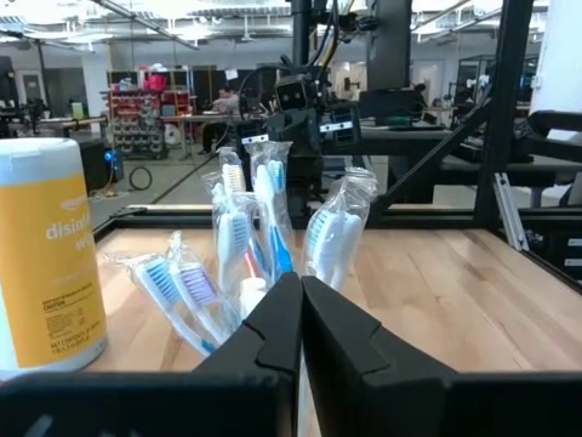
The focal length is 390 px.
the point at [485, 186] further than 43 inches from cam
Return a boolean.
false
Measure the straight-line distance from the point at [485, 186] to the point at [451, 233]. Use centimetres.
10.4 centimetres
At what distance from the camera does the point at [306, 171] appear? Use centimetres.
75.5 centimetres
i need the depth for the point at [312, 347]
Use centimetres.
8.8 centimetres
